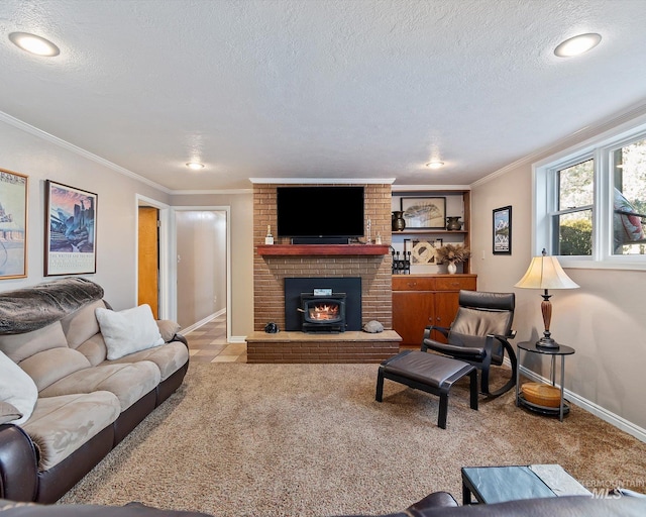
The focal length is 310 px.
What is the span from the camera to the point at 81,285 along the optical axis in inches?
110

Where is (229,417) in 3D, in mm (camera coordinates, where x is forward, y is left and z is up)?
(2537, 776, -1321)

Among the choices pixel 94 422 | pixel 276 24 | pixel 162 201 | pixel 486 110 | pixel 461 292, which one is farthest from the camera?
pixel 162 201

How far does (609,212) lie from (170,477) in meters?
3.75

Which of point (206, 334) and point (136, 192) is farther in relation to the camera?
point (206, 334)

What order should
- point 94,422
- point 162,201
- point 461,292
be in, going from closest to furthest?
point 94,422, point 461,292, point 162,201

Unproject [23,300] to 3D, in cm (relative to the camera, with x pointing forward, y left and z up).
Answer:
(222, 218, -31)

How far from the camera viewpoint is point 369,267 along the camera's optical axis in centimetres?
435

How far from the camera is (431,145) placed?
2973mm

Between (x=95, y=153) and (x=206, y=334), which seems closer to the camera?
(x=95, y=153)

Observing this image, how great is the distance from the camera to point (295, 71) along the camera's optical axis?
5.70ft

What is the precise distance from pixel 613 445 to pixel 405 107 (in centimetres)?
276

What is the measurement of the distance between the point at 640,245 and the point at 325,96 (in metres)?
2.57

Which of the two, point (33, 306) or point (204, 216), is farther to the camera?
point (204, 216)

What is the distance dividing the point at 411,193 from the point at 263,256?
2519mm

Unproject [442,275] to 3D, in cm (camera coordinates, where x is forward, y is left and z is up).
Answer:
(451, -177, -25)

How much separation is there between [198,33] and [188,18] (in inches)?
3.7

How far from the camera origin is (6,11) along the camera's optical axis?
1294 mm

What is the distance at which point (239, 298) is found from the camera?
16.0 ft

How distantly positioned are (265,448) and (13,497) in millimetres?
1258

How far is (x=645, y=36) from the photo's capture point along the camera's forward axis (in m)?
1.47

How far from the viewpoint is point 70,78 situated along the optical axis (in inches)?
70.5

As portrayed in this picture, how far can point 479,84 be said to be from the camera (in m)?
1.88
